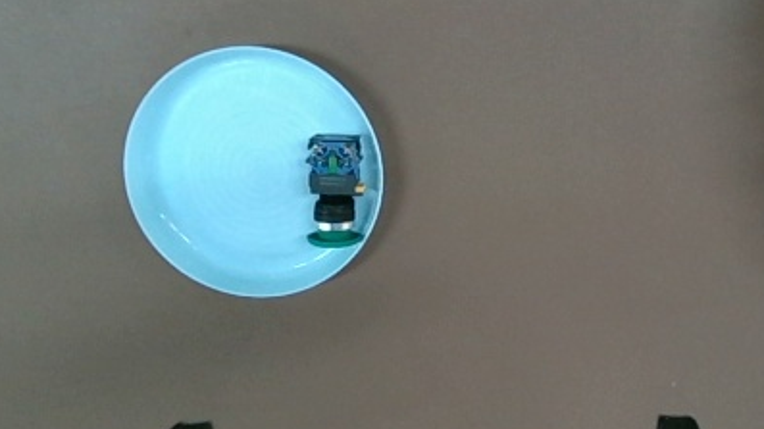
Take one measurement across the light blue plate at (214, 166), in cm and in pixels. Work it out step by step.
Real span: about 18.4 cm
Edge pixels: (161, 79), (346, 264)
Span in the image = sqrt((346 - 161)^2 + (264 - 79)^2) = 262 px
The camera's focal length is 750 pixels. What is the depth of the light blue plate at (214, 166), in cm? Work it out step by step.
Distance = focal length * real span / span in the image = 750 * 18.4 / 262 = 52.7 cm
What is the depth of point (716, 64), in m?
0.537
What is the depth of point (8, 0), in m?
0.520
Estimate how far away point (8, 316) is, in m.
0.567
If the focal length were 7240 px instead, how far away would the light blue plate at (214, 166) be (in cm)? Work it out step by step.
Distance = focal length * real span / span in the image = 7240 * 18.4 / 262 = 508.5 cm
